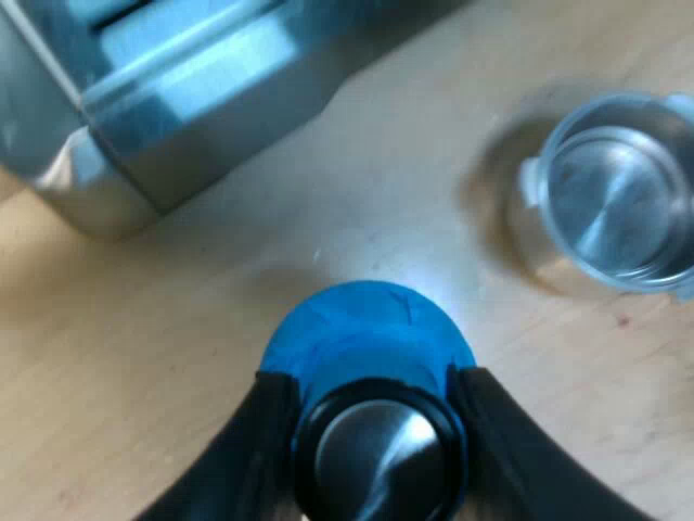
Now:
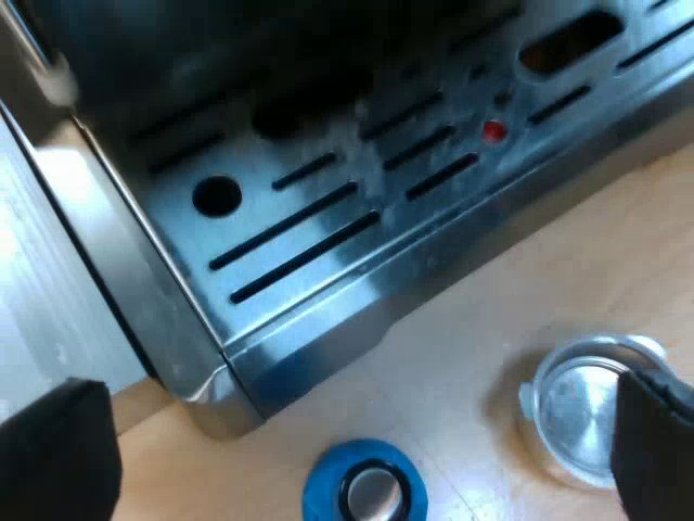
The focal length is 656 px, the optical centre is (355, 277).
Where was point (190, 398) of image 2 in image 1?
[41, 180]
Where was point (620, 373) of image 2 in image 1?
[646, 151]
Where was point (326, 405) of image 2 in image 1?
[253, 194]
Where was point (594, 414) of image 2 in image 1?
[607, 204]
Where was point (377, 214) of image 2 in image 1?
out of view
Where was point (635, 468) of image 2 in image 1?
on the gripper
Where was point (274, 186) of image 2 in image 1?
out of view
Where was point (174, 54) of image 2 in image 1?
out of view
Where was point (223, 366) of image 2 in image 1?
[81, 131]
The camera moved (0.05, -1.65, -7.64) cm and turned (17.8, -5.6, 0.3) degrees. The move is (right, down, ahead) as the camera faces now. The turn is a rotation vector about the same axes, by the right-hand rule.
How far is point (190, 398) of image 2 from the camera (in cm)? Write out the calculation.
Same point in image 1: (41, 180)
Lens distortion: small
Corrected for the turn = (41, 180) rotated by (-17.8, 5.6, -0.3) degrees = (116, 387)
Disparity in x = 116 − 190 = -74 px
Pixels from centre = 116 − 355 = -239 px
Depth = (focal length × move right − pixels from centre × move ahead) ÷ disparity = (656 × 0.05 − (-239) × (-7.64)) ÷ (-74) = (32.8 − 1825.96) ÷ (-74) = -1793.16 ÷ (-74) = 24.2 cm
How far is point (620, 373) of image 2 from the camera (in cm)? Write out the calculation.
Same point in image 1: (646, 151)
Lens distortion: small
Corrected for the turn = (646, 151) rotated by (-17.8, 5.6, -0.3) degrees = (723, 354)
Disparity in x = 723 − 620 = 103 px
Pixels from centre = 723 − 355 = 368 px
Depth = (focal length × move right − pixels from centre × move ahead) ÷ disparity = (656 × 0.05 − 368 × (-7.64)) ÷ 103 = (32.8 − (-2811.52)) ÷ 103 = 2844.32 ÷ 103 = 27.6 cm
